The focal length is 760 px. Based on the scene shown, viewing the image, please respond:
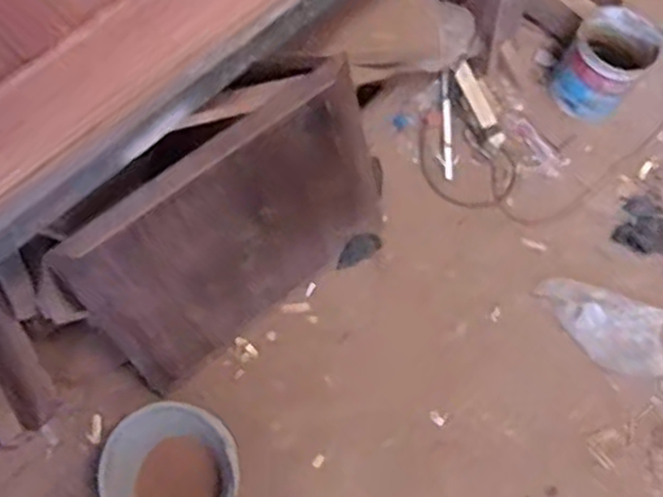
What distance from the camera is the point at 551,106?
1.845 meters

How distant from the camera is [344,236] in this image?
167.7 cm

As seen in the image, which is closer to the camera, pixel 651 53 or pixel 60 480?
pixel 60 480

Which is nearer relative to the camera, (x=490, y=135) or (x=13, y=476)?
(x=13, y=476)

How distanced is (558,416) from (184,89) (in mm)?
1045

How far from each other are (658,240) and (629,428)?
1.462ft

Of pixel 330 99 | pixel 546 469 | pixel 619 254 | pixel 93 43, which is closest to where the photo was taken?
pixel 93 43

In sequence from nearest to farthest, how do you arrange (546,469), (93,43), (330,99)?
(93,43) < (330,99) < (546,469)

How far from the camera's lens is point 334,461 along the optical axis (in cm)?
156.3

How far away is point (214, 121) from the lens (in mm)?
1255

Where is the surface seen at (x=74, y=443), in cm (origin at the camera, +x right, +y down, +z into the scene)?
(-53.4, 40.6, 156.1)

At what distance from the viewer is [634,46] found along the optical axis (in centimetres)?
175.7

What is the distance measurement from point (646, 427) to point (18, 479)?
1293 mm

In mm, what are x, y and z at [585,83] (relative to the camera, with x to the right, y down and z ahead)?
(588, -382, 1783)

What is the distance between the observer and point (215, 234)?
1412 mm

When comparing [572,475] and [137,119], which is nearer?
[137,119]

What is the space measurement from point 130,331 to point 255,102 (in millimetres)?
528

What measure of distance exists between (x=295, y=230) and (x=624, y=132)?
88.0cm

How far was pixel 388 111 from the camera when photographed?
184.7cm

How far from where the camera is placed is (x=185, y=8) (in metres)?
0.923

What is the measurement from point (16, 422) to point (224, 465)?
15.91 inches

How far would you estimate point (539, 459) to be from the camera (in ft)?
5.069

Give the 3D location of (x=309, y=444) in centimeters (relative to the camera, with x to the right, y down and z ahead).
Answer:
(-4.7, 41.0, 158.6)
